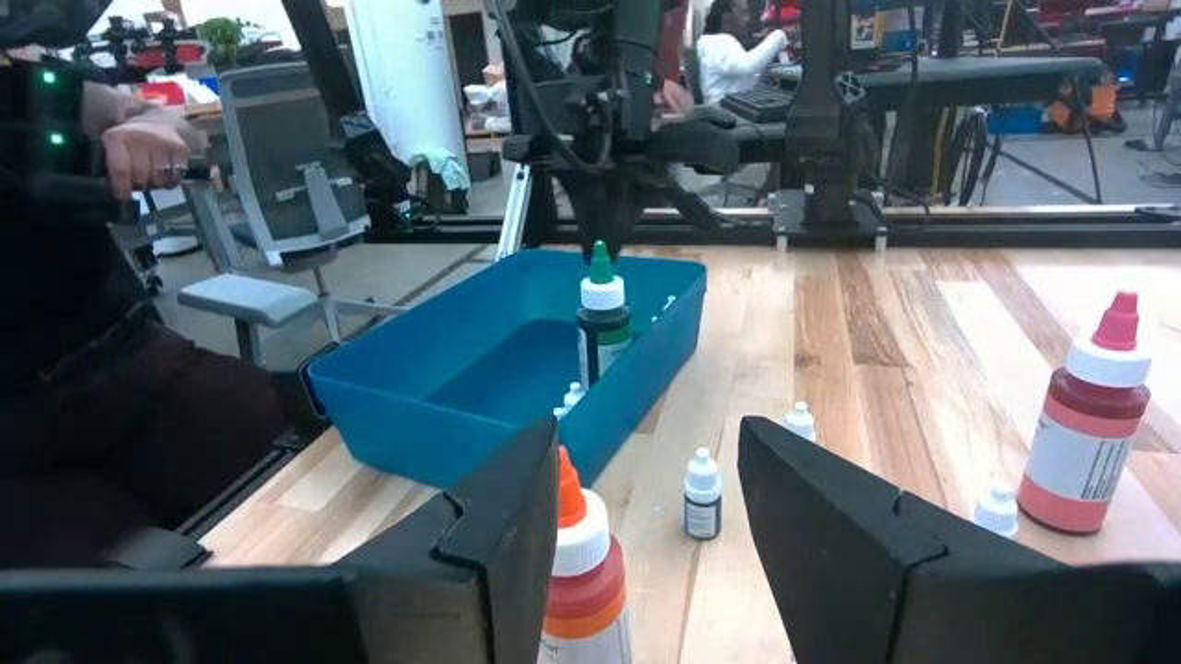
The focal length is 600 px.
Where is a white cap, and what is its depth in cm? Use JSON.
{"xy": [702, 497], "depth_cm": 29.8}
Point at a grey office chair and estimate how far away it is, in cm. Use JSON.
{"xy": [277, 203], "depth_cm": 146.0}
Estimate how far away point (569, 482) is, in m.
0.188
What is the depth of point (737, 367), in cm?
46.4
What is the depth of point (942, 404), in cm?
39.6
